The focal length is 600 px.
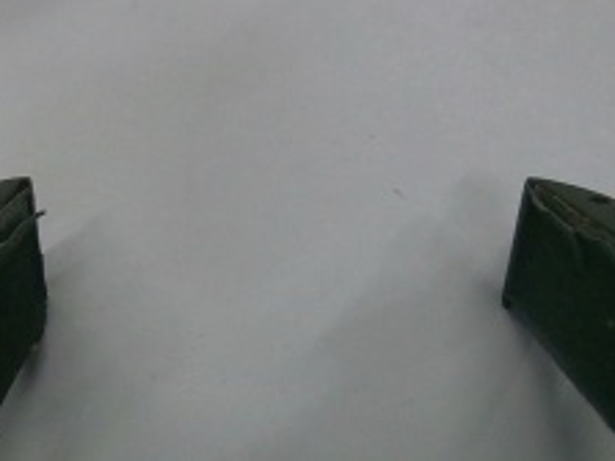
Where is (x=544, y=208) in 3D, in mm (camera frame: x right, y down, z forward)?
(33, -3, 89)

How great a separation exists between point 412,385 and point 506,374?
0.053ft

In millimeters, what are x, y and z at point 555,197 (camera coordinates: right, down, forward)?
(34, -5, 88)

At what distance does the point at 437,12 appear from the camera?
13.7cm

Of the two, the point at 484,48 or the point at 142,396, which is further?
the point at 484,48

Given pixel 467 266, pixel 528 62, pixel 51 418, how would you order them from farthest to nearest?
1. pixel 528 62
2. pixel 467 266
3. pixel 51 418

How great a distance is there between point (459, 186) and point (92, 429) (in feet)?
0.259

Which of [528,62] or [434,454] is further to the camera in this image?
[528,62]

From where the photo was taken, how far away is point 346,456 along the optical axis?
95 millimetres

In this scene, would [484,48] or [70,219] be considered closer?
[70,219]

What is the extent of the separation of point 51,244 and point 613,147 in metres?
0.111

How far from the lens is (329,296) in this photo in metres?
0.106

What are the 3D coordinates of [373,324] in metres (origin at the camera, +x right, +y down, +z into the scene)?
(0.011, 0.016, 0.105)

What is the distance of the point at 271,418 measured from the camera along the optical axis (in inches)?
3.78

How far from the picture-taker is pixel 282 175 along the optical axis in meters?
0.115

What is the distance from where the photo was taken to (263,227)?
110 millimetres

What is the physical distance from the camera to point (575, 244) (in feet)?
0.271

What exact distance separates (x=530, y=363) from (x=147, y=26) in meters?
0.100

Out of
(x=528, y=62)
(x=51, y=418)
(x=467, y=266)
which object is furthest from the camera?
(x=528, y=62)

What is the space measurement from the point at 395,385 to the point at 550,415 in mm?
25

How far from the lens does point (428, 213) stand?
11.5cm

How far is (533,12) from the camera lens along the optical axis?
0.140m
